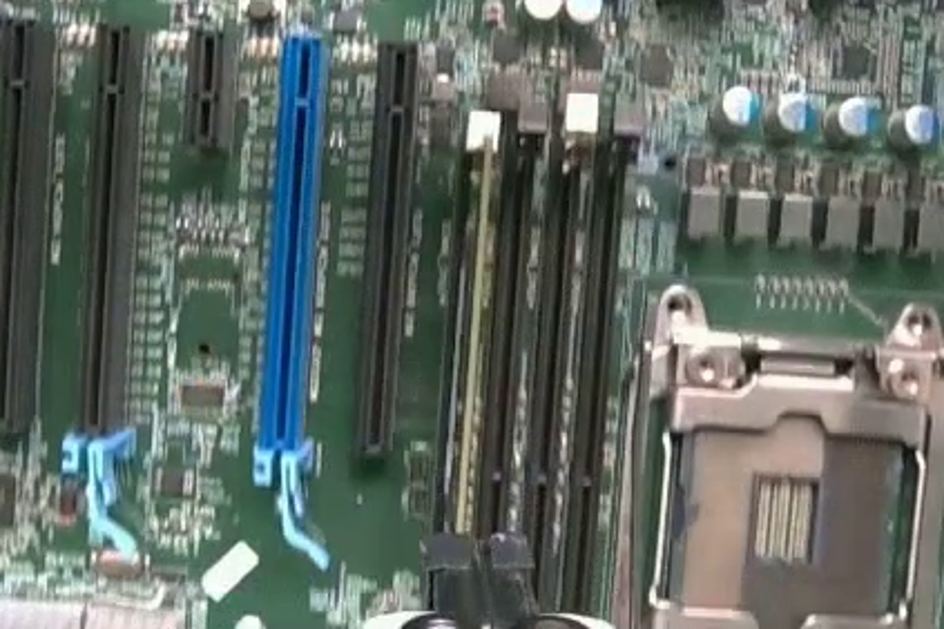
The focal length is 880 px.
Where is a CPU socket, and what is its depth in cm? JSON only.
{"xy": [788, 507], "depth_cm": 20.3}
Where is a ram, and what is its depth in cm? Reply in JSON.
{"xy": [480, 317], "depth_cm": 19.9}
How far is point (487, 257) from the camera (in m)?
0.200
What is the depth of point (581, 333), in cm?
20.0
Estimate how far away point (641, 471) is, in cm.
20.1
